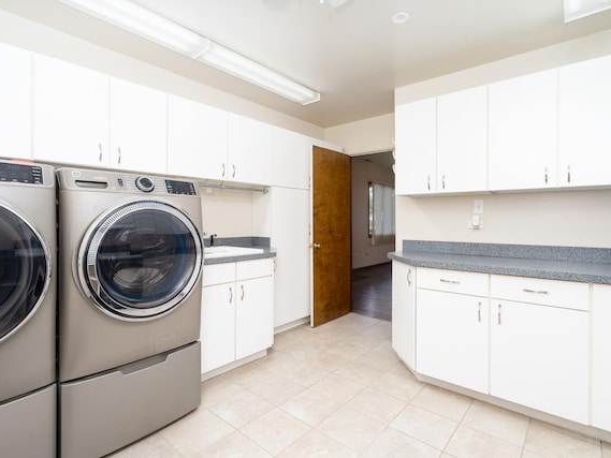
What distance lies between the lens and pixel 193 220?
73.6 inches

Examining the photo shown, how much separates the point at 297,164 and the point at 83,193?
222 cm

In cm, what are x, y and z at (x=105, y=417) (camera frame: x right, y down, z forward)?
(-100, 94, 152)

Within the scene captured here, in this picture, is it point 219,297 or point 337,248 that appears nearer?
point 219,297

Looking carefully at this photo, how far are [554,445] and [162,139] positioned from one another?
10.0ft

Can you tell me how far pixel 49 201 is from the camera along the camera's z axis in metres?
1.38

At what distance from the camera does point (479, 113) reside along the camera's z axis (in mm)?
2296

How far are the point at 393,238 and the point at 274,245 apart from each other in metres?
5.83

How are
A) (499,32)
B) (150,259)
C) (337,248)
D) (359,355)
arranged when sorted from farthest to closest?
(337,248), (359,355), (499,32), (150,259)

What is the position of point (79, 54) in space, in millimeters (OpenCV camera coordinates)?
(-1663, -1290, 2235)

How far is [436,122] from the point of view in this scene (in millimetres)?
2489

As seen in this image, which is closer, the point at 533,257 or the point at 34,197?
the point at 34,197

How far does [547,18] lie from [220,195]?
2866 millimetres

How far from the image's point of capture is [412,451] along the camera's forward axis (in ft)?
5.29

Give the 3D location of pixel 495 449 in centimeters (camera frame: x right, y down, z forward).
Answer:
(100, 117, 162)

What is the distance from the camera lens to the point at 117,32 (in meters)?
2.15

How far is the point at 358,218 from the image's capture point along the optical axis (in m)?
6.94

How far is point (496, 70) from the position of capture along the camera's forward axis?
2621 millimetres

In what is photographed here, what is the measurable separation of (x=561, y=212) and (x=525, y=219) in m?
0.22

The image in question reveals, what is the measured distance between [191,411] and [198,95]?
2.65m

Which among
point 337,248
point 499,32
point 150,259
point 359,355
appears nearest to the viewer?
point 150,259

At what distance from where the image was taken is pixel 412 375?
239 cm
